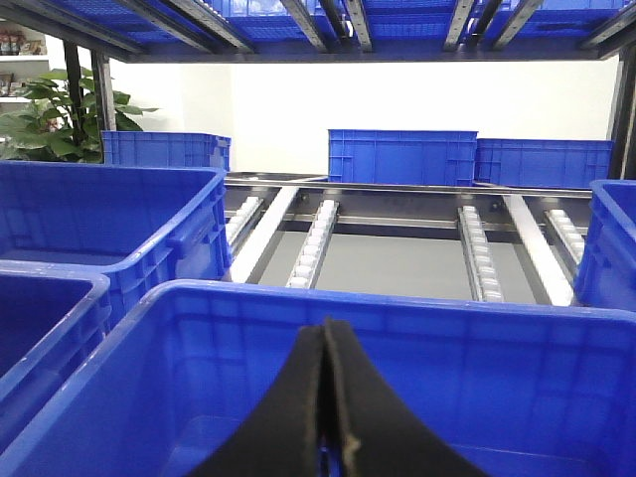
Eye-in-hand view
### Is the surface at [3, 385] or is the surface at [447, 458] the farther one from the camera?
the surface at [3, 385]

### Tell me how far into the scene the surface at [167, 213] sits, measured from the camera.
77.9 cm

### For this image, determine the depth of the surface at [576, 152].
147.6 cm

